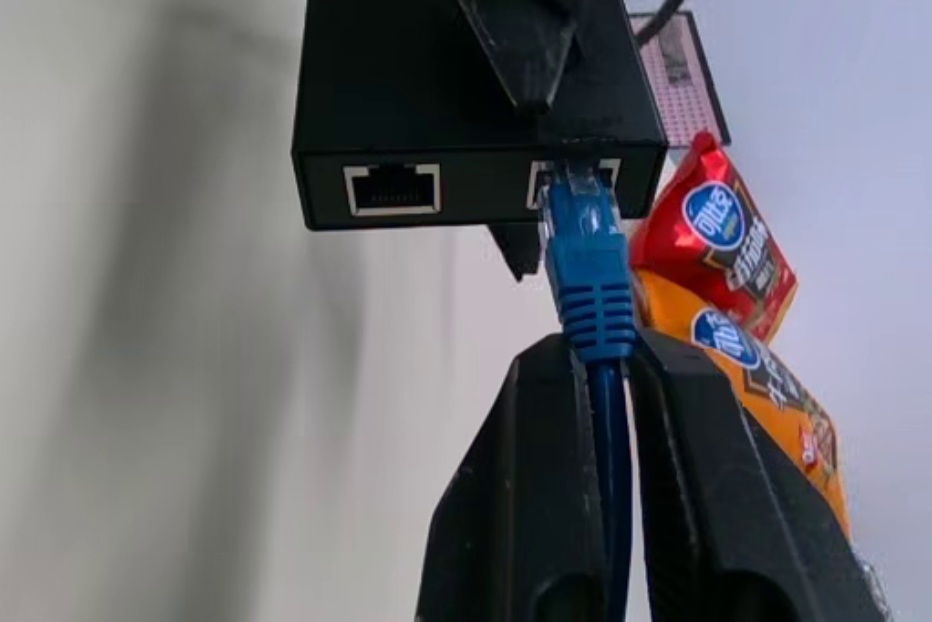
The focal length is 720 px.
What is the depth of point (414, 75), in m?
0.120
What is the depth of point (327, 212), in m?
0.122
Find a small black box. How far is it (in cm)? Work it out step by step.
Location: (411, 134)
Opposite edges: (298, 101), (653, 101)
Span in pixels = 653 - 298 = 355 px
Actual span: about 5.9 cm
Distance from the camera = focal length * actual span / span in pixels = 720 * 5.9 / 355 = 12.0 cm
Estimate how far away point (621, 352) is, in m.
0.093
